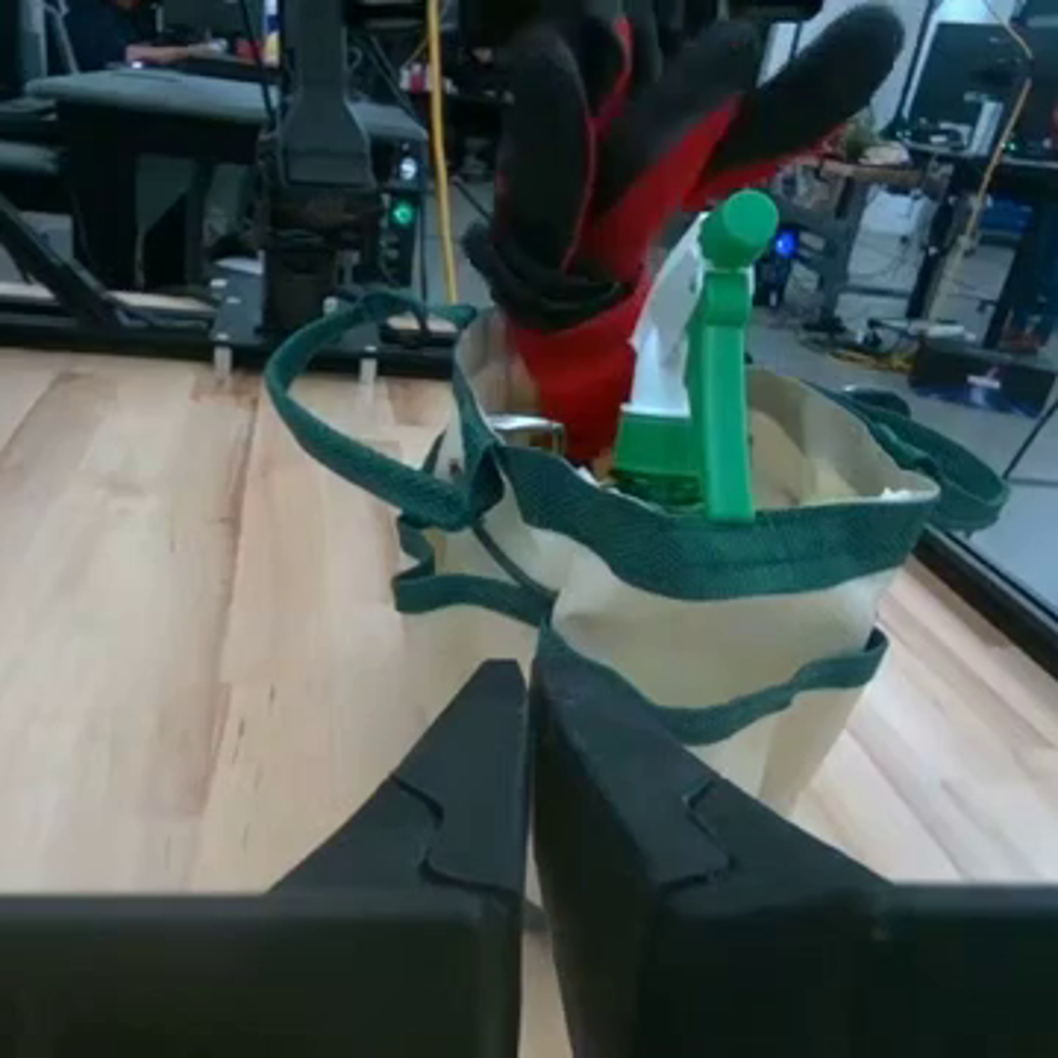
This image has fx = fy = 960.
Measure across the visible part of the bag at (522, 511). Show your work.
Actual span ≈ 16.2 cm
Opposite edges: (297, 441), (875, 622)
Apparent span = √((875 - 297)² + (622 - 441)²) = 606 px
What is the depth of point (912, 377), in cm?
416.9
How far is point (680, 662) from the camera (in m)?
0.215
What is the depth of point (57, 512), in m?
0.482
